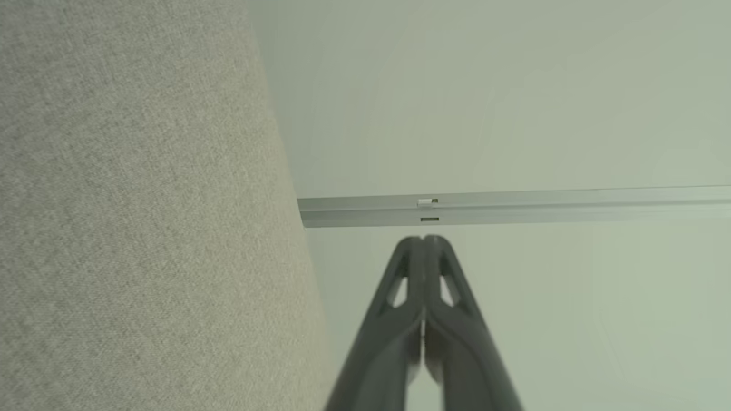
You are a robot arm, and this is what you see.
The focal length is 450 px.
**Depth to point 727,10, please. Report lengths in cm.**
55.2 cm

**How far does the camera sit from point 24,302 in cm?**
16.2 cm

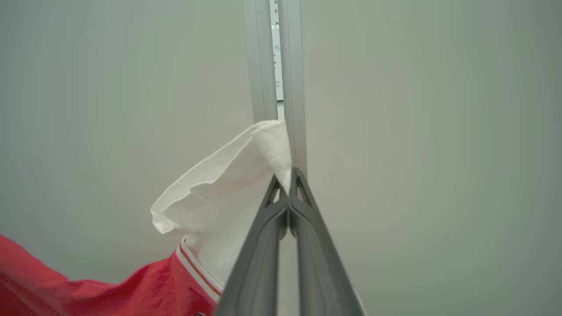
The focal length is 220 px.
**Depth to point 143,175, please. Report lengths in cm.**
39.0 cm

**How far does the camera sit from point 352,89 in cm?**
34.5 cm

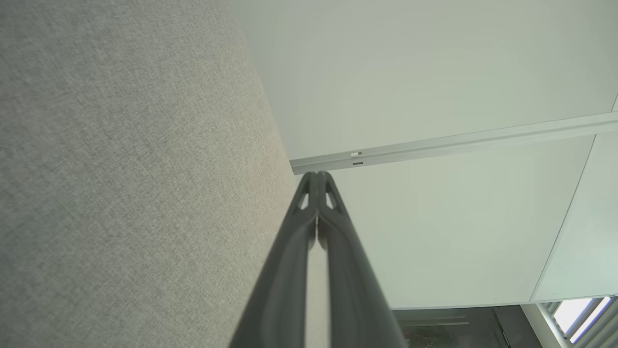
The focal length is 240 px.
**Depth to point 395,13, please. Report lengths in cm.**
56.4 cm

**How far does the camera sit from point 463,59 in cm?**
59.5 cm

